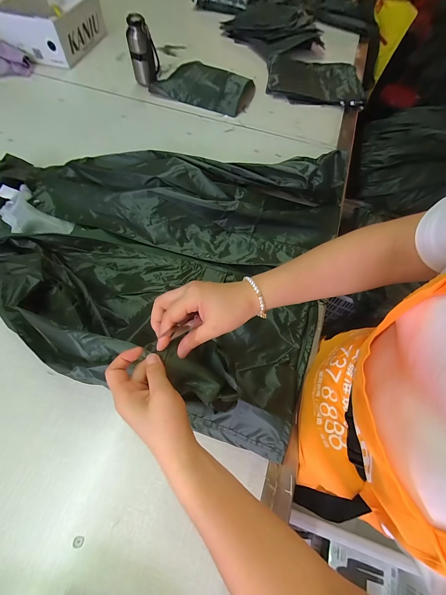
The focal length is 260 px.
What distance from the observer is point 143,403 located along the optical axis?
10.05 inches

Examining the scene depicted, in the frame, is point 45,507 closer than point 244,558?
No

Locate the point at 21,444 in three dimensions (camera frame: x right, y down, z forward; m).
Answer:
(-0.324, 0.240, 0.421)

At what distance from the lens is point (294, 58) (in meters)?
1.126

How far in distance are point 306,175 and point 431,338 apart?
531mm

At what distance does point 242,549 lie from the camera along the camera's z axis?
0.205 m

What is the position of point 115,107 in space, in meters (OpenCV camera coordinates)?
(-0.358, -0.633, 0.930)

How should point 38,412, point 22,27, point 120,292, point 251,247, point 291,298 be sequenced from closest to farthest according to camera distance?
point 291,298 → point 38,412 → point 120,292 → point 251,247 → point 22,27

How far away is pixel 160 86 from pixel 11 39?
531 mm

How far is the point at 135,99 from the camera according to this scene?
0.954 metres

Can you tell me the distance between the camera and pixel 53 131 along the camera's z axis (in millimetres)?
947

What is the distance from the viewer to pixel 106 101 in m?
0.929

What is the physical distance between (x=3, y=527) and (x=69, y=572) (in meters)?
0.116

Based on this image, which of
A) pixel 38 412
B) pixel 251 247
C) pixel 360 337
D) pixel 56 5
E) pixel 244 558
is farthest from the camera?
pixel 56 5

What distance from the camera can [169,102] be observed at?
927mm

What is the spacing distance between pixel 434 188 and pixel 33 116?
5.375 ft

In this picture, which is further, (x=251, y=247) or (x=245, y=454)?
(x=251, y=247)

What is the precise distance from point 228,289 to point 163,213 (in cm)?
40.8

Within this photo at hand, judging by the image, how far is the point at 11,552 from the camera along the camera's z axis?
1.140 ft

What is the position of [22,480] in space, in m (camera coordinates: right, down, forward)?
(-0.307, 0.284, 0.397)

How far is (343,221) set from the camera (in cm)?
135.7

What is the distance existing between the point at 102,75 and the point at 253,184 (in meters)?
0.853

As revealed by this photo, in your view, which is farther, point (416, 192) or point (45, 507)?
point (416, 192)
